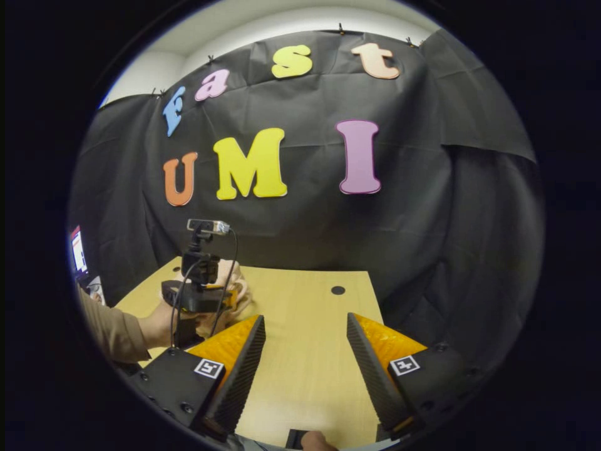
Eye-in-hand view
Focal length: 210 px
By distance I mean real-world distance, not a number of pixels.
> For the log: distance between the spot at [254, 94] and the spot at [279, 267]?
The distance is about 93.6 cm.
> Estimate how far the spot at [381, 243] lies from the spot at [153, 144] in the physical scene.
Straight line: 143.1 cm.
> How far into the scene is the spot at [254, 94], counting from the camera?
74.8 cm.
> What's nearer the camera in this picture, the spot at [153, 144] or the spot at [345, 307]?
Looks like the spot at [345, 307].
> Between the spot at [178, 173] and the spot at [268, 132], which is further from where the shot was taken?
I'd go with the spot at [178, 173].
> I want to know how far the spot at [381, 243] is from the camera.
I'd say 84.8 cm.
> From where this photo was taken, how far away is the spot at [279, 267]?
94.4 cm.
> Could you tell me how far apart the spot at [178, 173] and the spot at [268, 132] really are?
Close to 55.7 cm.
